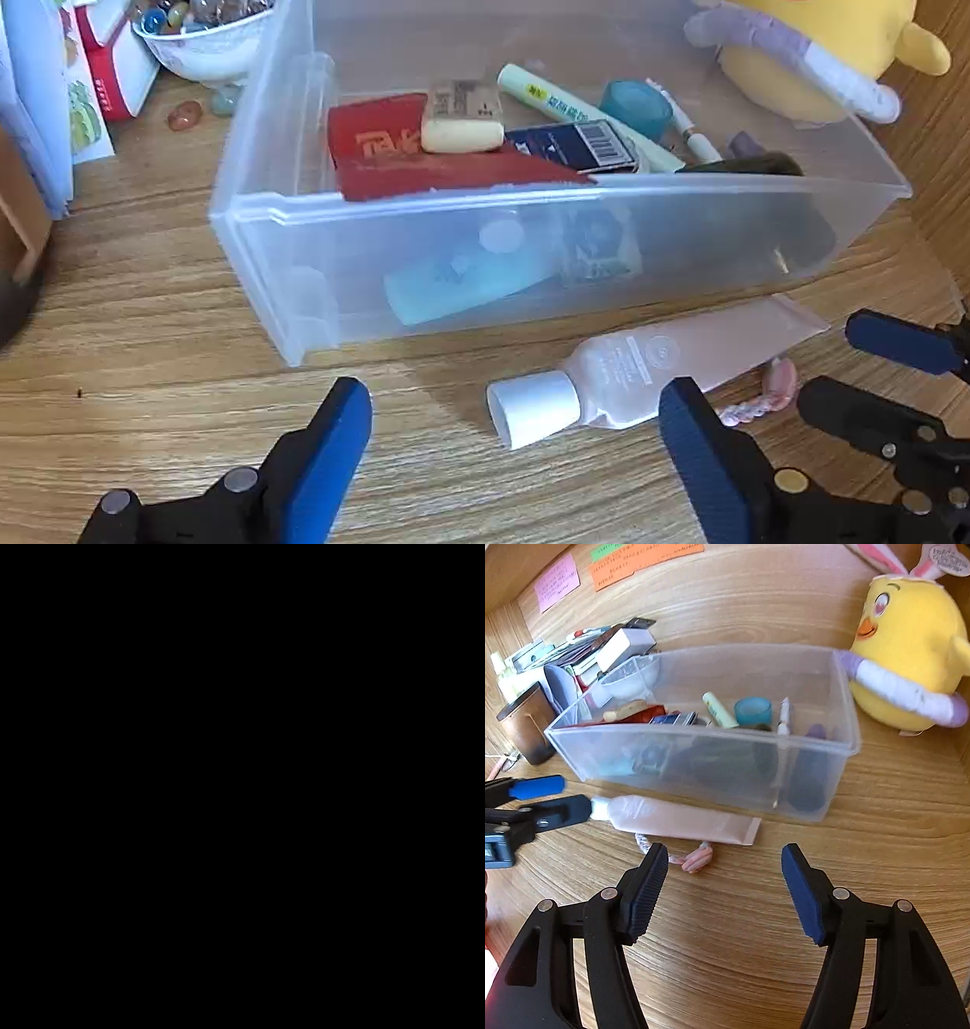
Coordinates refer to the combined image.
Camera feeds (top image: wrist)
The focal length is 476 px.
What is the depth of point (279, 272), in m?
0.103
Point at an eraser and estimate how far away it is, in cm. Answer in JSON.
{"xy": [462, 119], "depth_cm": 13.1}
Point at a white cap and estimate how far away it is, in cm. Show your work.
Location: (533, 409)
Endpoints: (523, 375), (545, 439)
Size in pixels = sqrt((545 - 523)^2 + (439 - 375)^2) = 68 px
Actual size ≈ 2.0 cm
Depth = focal length * actual size / size in pixels = 476 * 2.0 / 68 = 14.0 cm
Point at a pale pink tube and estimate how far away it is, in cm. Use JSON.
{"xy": [655, 366], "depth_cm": 15.1}
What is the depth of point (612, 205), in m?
0.115
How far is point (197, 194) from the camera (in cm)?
17.5
